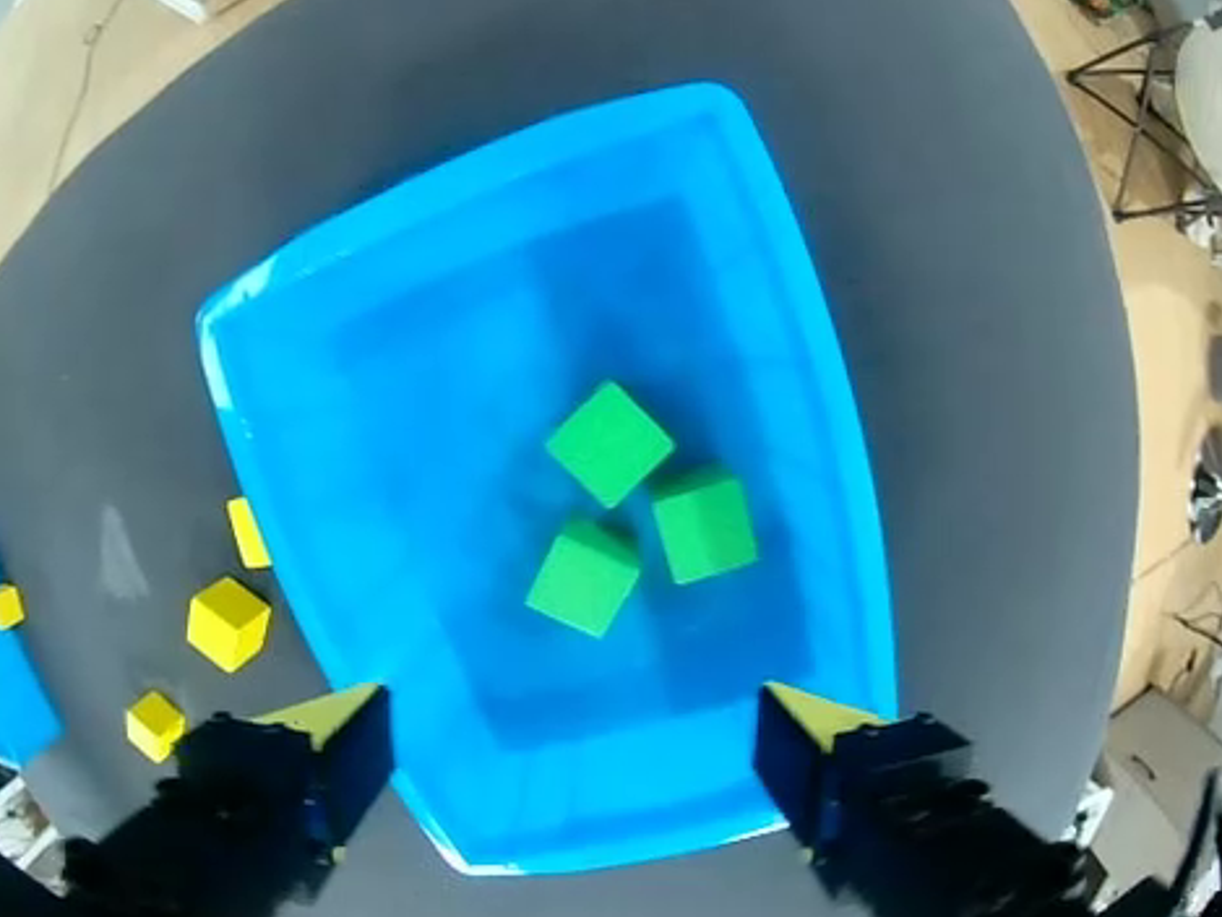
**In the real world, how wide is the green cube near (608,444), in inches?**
1.1

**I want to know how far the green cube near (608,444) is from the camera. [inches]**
6.6

